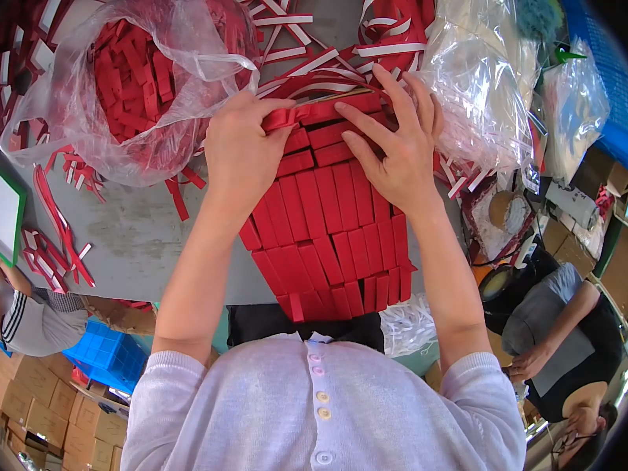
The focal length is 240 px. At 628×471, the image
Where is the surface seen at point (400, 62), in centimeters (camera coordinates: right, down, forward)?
(10.2, -19.7, 21.4)

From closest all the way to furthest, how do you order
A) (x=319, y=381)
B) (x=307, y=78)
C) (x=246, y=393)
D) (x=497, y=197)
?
(x=246, y=393) < (x=319, y=381) < (x=307, y=78) < (x=497, y=197)

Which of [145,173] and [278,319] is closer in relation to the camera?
[145,173]

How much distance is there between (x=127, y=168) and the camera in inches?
8.75

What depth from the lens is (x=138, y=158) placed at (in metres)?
0.241

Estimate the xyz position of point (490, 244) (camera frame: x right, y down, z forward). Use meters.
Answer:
(0.399, 0.017, 0.442)

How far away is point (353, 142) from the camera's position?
23.0 centimetres

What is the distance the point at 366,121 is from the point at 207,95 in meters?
0.170

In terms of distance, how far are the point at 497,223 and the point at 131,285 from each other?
849 mm

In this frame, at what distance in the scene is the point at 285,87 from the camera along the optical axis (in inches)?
9.46

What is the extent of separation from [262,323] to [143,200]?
0.320m

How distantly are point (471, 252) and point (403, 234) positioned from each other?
0.276 meters

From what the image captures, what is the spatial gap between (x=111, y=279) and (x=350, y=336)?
57.9 centimetres

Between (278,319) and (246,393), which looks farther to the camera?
(278,319)

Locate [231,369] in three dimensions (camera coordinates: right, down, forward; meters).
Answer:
(-0.087, 0.143, 0.221)

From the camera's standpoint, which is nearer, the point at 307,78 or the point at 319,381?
the point at 319,381

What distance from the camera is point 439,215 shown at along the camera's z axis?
0.820 feet

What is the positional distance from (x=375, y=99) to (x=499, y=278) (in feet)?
1.646

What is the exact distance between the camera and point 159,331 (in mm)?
236

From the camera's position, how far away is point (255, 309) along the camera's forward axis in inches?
19.47

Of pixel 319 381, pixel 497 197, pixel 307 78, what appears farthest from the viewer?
pixel 497 197

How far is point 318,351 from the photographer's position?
26.4 cm

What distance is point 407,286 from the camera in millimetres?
394
